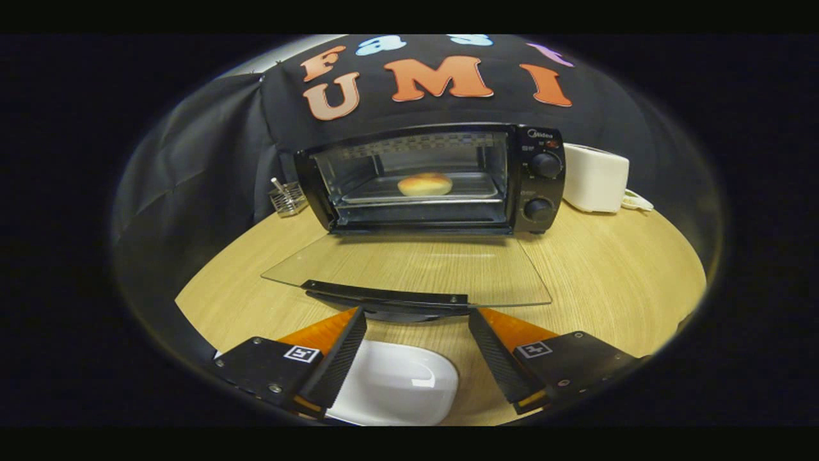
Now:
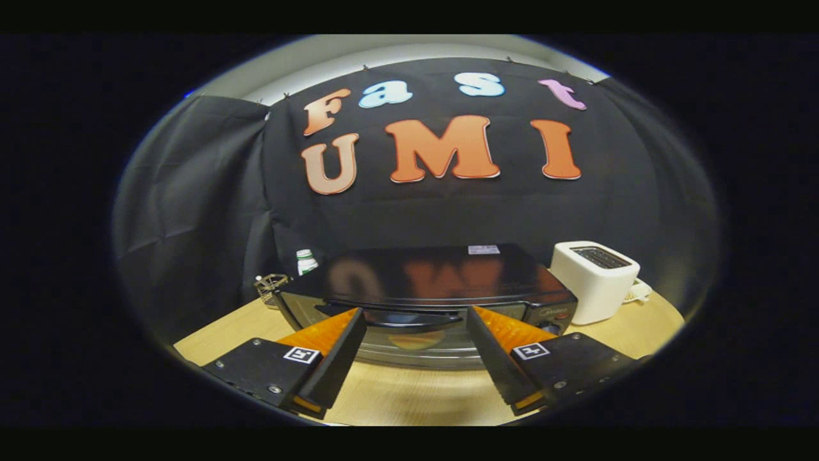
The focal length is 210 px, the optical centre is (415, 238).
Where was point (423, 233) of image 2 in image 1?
hidden
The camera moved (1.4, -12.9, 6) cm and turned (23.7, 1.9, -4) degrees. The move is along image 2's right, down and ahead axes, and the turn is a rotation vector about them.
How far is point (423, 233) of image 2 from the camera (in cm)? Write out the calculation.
In image 1: hidden, so can't triangulate
Depth by eye ≈ 79.4 cm
